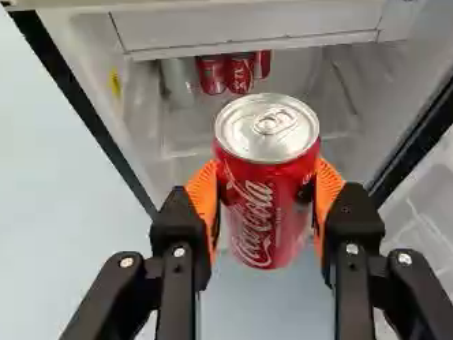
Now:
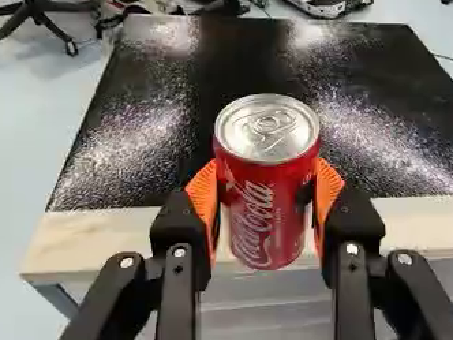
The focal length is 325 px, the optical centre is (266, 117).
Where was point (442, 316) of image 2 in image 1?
on the gripper
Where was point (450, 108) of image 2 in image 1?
out of view
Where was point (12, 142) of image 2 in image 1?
[1, 60]
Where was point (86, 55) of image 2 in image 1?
out of view
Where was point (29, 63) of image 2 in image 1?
out of view
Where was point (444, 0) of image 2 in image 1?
out of view
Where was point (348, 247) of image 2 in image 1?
on the gripper
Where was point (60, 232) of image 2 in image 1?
out of view
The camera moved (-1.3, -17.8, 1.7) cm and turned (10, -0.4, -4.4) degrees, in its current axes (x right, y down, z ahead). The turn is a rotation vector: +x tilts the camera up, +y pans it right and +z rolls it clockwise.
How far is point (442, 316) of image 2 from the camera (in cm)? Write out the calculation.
Same point in image 1: it moves with the camera, so can't triangulate
Depth ≈ 10.0 cm
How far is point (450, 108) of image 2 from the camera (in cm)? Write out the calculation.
Same point in image 1: out of view, so can't triangulate
Depth ≈ 40.3 cm
